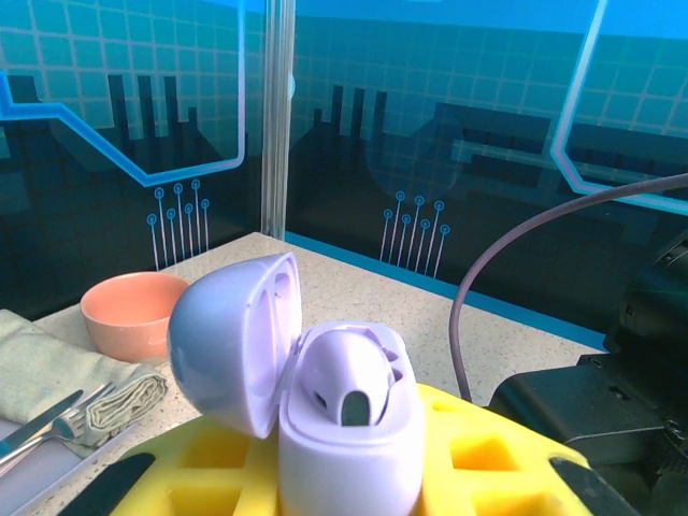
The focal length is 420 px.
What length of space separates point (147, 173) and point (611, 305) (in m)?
0.73

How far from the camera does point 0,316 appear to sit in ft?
1.54

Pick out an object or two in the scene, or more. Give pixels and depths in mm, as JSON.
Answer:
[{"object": "lilac pebble-shaped plastic charging case", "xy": [347, 429], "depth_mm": 51}, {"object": "folded cloth", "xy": [54, 371], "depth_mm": 424}, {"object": "peach ceramic cup", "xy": [129, 312], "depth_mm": 507}]

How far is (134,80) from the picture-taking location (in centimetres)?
56.8

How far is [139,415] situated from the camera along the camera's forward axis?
0.39 m

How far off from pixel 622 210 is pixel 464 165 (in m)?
0.23

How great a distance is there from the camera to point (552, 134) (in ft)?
1.98

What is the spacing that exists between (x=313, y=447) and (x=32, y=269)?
613mm

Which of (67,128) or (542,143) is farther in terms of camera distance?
(542,143)

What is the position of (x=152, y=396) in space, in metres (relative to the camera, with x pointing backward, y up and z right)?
(-0.400, -0.133, -0.185)

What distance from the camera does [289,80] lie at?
2.564 feet

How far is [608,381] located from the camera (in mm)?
178

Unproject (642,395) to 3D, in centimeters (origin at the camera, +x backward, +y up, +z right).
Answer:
(-17.1, -5.7, 12.3)

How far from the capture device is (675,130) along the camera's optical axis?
53.2cm

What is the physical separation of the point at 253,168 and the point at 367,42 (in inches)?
12.28

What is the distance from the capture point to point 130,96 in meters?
0.57

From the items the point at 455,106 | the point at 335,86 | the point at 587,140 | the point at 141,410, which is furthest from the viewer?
the point at 335,86
